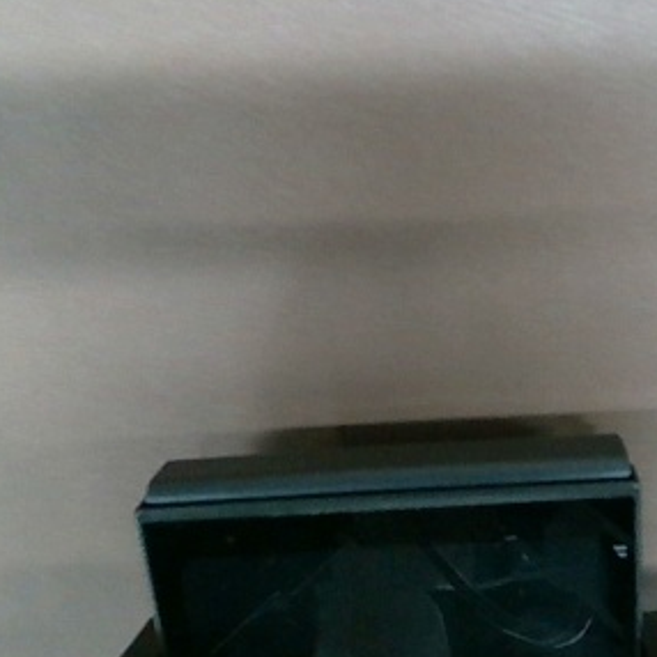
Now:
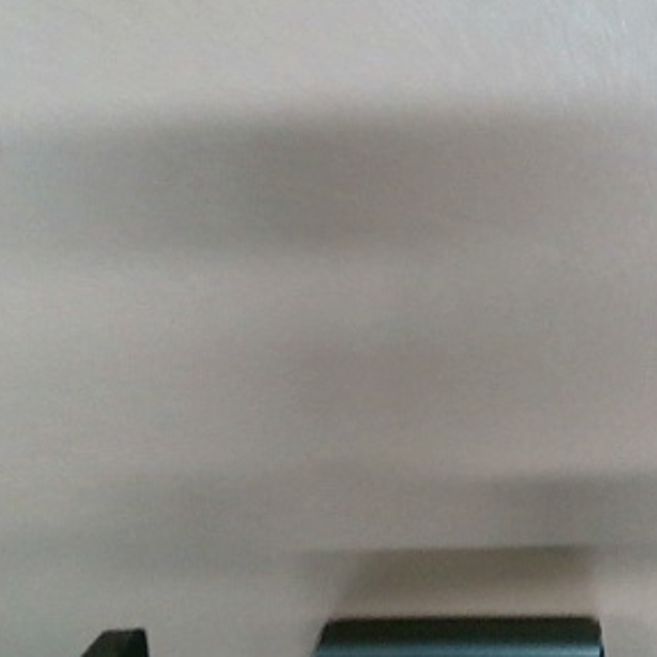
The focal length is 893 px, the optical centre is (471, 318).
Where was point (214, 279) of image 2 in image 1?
out of view
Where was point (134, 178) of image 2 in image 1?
out of view
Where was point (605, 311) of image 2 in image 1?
out of view
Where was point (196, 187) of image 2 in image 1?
out of view
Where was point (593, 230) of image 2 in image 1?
out of view
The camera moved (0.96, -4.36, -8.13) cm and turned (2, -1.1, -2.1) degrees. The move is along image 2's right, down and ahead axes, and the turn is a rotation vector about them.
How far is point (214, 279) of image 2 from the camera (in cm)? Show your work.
Match in image 1: out of view, so can't triangulate
Estimated depth ≈ 20.9 cm
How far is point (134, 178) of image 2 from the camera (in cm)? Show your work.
Match in image 1: out of view, so can't triangulate
Estimated depth ≈ 20.4 cm
